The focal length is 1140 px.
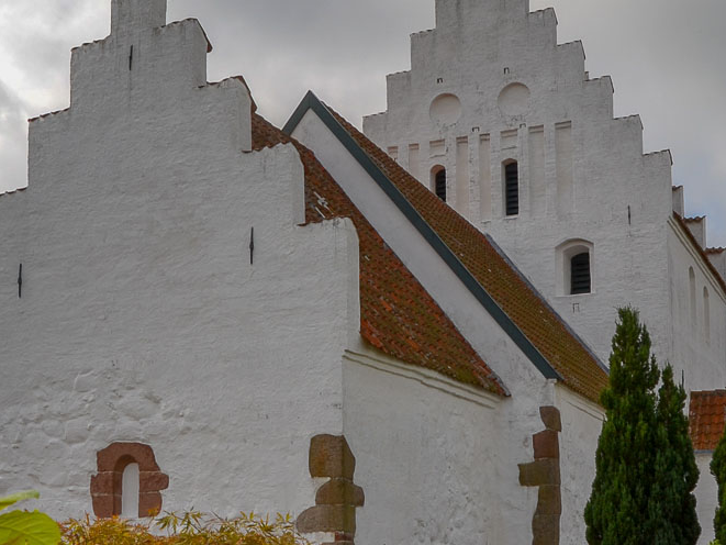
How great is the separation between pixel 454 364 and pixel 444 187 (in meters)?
8.21

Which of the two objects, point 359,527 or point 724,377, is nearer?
point 359,527

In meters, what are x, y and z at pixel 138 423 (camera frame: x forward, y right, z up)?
(11.29, -2.22, -1.50)

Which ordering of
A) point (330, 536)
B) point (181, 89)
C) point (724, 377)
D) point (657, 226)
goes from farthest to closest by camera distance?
point (724, 377) → point (657, 226) → point (181, 89) → point (330, 536)

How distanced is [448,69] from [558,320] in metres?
5.07

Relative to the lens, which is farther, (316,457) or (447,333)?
(447,333)

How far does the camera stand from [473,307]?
1357cm

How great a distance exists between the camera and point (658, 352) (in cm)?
1852

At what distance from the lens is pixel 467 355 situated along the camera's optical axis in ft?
43.5

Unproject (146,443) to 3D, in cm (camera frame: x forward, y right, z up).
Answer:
(1119, -213, -168)

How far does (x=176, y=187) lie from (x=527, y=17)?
34.4 ft

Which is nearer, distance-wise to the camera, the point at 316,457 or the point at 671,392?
the point at 316,457

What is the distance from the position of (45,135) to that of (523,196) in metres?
9.27

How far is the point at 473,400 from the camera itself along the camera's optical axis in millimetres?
12828

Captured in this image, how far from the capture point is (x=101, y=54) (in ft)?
41.0

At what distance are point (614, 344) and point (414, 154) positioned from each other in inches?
317

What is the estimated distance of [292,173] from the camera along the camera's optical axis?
36.3 ft

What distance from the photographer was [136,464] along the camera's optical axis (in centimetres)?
1129

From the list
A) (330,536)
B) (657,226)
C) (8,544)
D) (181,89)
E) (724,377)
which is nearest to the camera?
(8,544)

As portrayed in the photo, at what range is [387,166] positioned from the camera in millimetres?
16857

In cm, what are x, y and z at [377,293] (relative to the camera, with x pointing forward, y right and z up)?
(1217, 15, -23)

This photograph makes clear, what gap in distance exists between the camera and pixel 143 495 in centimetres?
1112

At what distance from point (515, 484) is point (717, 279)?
11879mm
